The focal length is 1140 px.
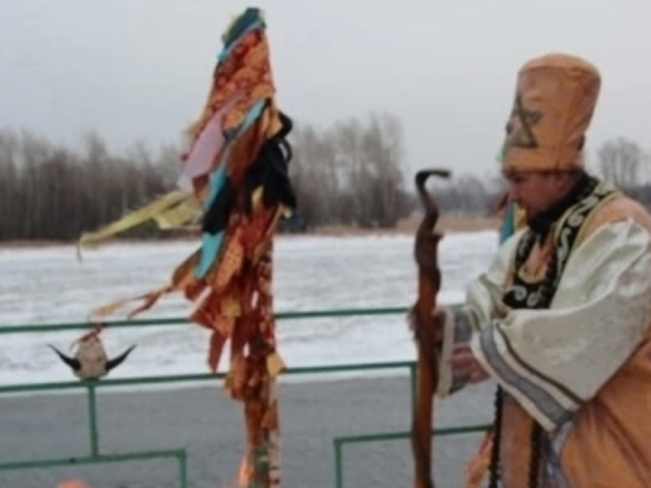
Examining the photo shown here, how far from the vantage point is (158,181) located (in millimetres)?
19339

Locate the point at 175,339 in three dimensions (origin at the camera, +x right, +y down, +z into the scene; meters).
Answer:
(-1.96, 1.27, 15.30)

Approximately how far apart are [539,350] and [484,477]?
142 centimetres

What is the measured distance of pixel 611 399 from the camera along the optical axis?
3.29 metres

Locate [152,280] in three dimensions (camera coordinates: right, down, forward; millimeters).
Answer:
(-3137, 692, 21306)

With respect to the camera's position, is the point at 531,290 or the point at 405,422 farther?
the point at 405,422

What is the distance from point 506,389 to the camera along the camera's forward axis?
11.0ft

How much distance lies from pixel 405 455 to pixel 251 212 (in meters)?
5.78

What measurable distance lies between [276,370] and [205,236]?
0.51m

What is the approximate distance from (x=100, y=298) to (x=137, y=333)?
12.5ft

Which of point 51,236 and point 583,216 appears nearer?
point 583,216

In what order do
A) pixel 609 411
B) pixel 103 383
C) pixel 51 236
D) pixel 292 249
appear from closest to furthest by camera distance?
pixel 609 411 < pixel 103 383 < pixel 51 236 < pixel 292 249

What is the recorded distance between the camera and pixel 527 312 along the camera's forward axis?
10.7ft

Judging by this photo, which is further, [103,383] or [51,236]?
[51,236]

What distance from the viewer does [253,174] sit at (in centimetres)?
376

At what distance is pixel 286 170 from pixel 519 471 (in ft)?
4.06

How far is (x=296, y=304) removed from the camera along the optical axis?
18.0 m

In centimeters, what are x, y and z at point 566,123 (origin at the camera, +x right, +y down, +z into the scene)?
(72, -36, 339)

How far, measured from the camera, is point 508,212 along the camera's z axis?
4.70 meters

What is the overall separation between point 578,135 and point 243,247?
3.71ft

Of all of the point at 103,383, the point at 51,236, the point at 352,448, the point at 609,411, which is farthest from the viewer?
the point at 51,236

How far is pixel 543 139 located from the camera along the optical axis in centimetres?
340

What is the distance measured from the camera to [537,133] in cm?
340
